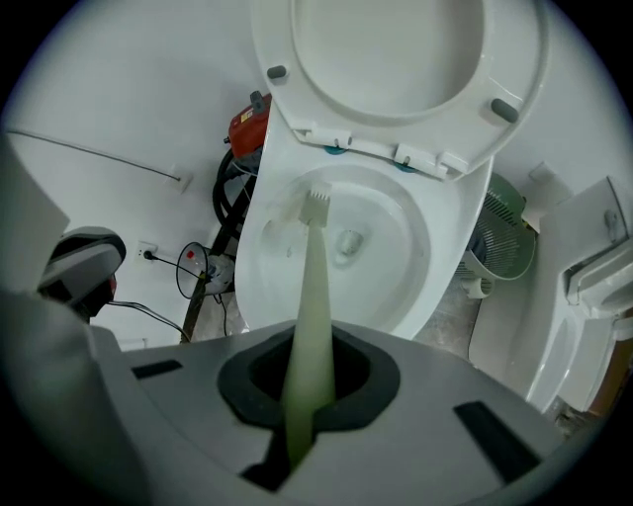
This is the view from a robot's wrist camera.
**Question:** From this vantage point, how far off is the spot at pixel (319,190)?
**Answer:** About 11.3 in.

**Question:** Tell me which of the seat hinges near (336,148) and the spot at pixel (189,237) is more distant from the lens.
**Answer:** The spot at pixel (189,237).

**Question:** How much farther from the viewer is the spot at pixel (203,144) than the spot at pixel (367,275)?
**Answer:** About 4.5 in.

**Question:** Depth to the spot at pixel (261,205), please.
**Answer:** About 11.5 in.

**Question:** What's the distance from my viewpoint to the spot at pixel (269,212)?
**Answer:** About 12.0 in.

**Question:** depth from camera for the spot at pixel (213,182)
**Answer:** About 23.6 in.

